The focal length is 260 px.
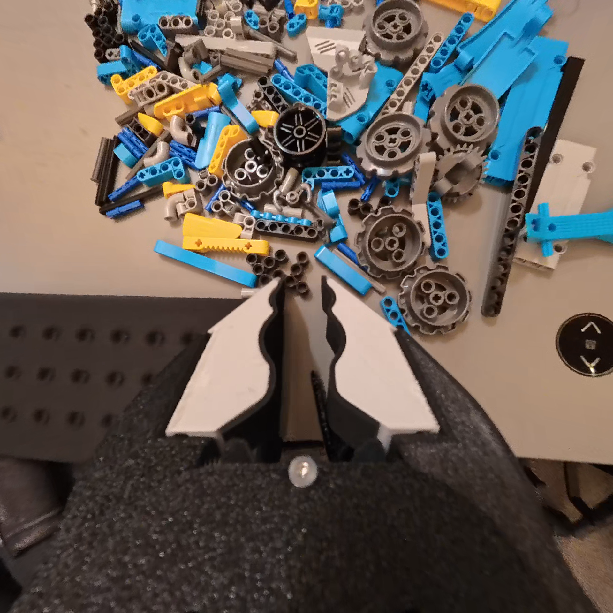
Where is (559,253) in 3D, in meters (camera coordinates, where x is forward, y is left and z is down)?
(0.142, -0.139, -0.029)

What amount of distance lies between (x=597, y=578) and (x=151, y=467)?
4.349ft

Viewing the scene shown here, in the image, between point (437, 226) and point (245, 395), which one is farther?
point (437, 226)

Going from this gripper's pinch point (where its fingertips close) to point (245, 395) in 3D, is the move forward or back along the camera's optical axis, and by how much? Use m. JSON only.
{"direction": "back", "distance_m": 0.081}

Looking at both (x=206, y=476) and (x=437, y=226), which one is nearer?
(x=206, y=476)

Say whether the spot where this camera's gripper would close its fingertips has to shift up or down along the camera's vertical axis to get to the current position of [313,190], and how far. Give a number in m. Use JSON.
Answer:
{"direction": "up", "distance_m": 0.056}

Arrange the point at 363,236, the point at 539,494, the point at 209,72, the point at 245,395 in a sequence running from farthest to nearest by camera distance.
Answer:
the point at 539,494 → the point at 209,72 → the point at 363,236 → the point at 245,395

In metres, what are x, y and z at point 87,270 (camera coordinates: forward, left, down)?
(0.175, 0.149, -0.024)

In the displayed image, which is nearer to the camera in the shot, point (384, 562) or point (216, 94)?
point (384, 562)

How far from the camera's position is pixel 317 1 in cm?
16.6

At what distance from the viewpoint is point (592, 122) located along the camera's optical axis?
0.15 m

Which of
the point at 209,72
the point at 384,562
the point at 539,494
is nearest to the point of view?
the point at 384,562

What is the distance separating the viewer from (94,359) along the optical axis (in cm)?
14.8

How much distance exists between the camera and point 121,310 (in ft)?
0.50

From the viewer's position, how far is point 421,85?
15.0 centimetres

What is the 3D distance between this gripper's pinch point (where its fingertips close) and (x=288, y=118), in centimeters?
9.7

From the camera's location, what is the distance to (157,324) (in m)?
0.15

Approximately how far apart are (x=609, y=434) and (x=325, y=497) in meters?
0.19

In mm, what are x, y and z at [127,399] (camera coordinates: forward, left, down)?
(145, 101, 52)

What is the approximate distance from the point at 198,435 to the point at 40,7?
33.7cm

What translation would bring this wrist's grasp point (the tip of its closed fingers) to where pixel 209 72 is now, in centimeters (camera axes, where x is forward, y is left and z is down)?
(1.5, 6.2, -13.6)

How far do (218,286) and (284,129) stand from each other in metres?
0.10

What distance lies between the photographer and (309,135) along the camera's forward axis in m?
0.15

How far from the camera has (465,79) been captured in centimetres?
15.4

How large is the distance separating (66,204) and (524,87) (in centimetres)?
30.1

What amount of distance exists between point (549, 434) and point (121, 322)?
0.820ft

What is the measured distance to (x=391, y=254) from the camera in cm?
14.8
